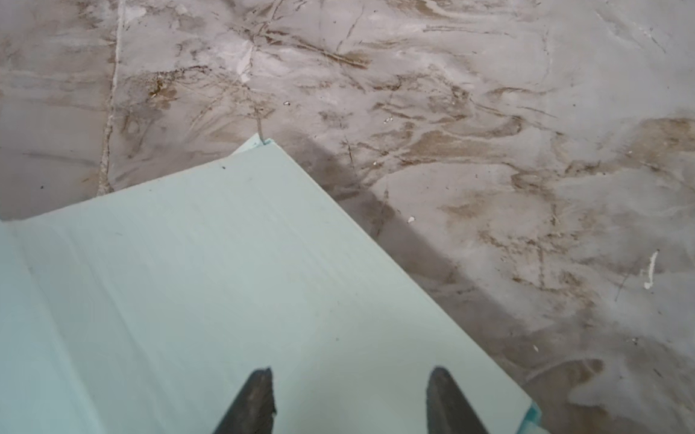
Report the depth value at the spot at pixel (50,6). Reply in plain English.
Its depth is about 30.6 centimetres.
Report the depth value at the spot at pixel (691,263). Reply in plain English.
Its depth is about 18.9 centimetres.
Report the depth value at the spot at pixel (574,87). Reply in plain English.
Its depth is about 22.6 centimetres.
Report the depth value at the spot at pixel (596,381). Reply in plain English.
Its depth is about 17.8 centimetres.
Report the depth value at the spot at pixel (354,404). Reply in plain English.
Its depth is about 12.3 centimetres.
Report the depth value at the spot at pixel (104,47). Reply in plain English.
Its depth is about 28.2 centimetres.
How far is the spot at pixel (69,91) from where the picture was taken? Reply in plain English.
Depth: 27.1 centimetres.
